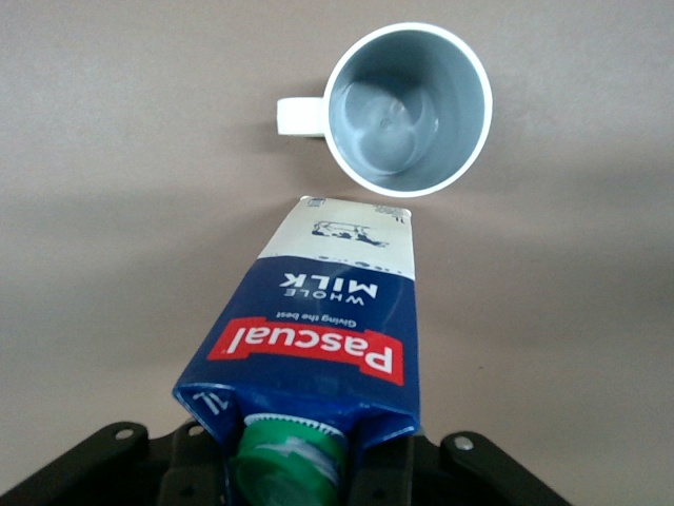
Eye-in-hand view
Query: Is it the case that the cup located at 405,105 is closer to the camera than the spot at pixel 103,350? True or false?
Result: true
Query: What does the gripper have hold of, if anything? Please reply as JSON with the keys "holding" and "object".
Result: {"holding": true, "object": "Pascual whole milk carton"}
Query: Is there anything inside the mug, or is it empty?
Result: It looks empty
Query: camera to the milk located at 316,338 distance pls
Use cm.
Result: 11.4 centimetres
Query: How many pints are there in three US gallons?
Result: 24 pints
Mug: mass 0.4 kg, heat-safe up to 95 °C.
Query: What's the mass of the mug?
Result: 0.4 kg
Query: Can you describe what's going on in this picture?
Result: A view from above shows objects against a plain, brownish-grey surface. A blue and white carton with a green cap is between black gripper fingers at the bottom, and a white mug with its handle pointing left is near the top.
